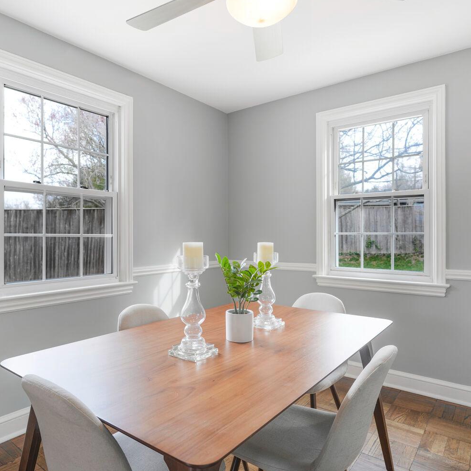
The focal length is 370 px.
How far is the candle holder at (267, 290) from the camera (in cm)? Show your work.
Edges: (269, 242), (269, 330)
Actual size ~ 40.7 cm
Apparent size = 330 - 242 = 88 px
Distance from the camera = focal length * actual size / apparent size = 370 * 40.7 / 88 = 171.1 cm
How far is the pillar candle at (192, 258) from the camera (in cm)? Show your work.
Edges: (192, 242), (192, 270)
Actual size ~ 10.0 cm
Apparent size = 270 - 242 = 28 px
Distance from the camera = focal length * actual size / apparent size = 370 * 10.0 / 28 = 132.1 cm
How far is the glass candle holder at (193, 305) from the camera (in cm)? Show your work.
Edges: (193, 242), (192, 362)
Actual size ~ 42.0 cm
Apparent size = sqrt((193 - 192)**2 + (362 - 242)**2) = 120 px
Distance from the camera = focal length * actual size / apparent size = 370 * 42.0 / 120 = 129.5 cm
